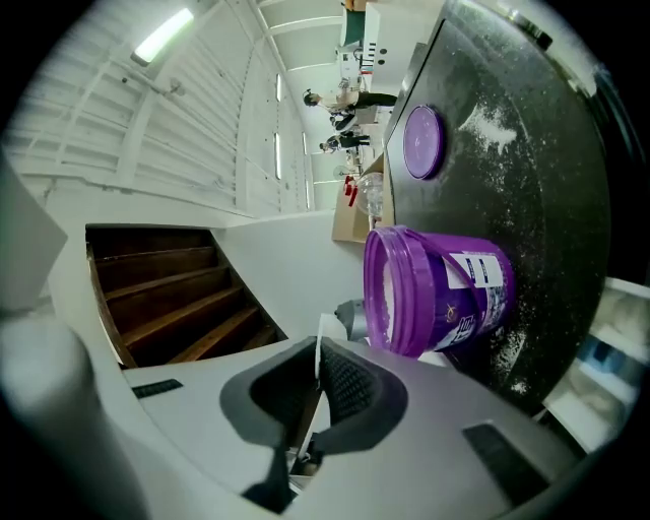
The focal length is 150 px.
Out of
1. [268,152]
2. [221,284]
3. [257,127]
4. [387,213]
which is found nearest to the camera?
[387,213]

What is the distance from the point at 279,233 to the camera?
1.529m

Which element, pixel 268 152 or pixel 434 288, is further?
pixel 268 152

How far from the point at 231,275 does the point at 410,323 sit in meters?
1.744

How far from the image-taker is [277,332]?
60.23 inches

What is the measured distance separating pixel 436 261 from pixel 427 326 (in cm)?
5.5

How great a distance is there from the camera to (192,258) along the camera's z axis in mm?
1169

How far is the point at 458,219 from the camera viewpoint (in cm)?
19.8

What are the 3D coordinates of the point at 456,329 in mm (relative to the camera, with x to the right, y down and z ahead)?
(124, 60, 107)

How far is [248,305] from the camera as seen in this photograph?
60.20 inches

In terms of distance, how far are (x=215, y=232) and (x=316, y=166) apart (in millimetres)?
4624

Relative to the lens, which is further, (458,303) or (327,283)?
(327,283)

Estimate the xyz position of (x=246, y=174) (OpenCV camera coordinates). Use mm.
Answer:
(-1183, -1415, 2074)

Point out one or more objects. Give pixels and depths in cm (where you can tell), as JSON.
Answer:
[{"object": "thin white handle", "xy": [321, 350]}, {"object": "tub", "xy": [438, 290], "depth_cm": 10.7}]

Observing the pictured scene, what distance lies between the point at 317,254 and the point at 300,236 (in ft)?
0.833

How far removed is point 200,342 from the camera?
2.746ft

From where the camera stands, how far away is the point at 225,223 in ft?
5.274

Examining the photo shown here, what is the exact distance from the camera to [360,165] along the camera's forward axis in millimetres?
4756
